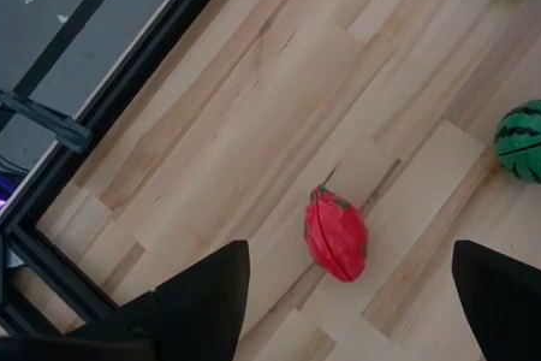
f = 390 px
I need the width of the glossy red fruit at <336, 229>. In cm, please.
It's about 5 cm across.
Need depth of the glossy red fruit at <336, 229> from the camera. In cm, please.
Somewhere near 29 cm.
